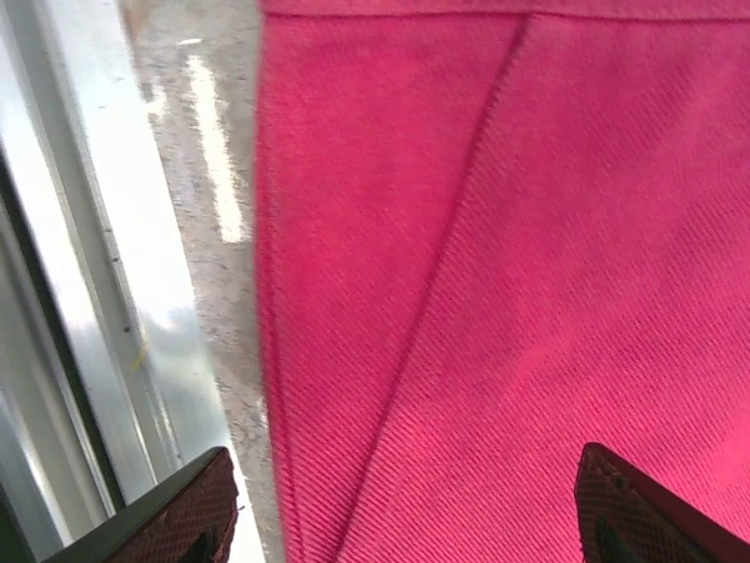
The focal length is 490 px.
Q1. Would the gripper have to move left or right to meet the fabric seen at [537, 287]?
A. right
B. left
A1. A

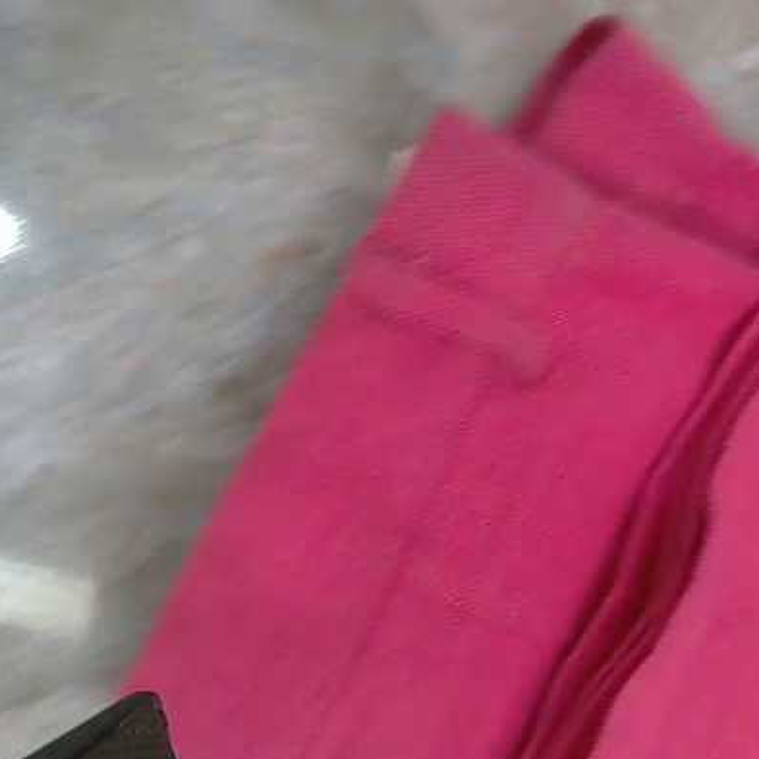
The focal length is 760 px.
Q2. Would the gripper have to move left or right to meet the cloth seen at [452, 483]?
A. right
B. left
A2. B

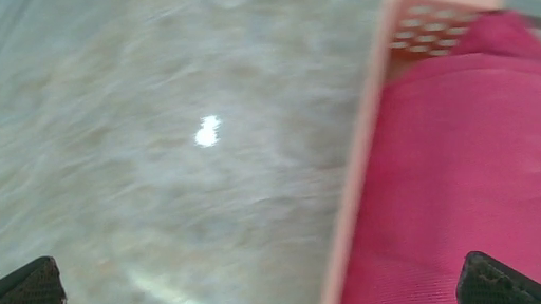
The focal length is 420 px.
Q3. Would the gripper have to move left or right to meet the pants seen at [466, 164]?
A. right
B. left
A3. A

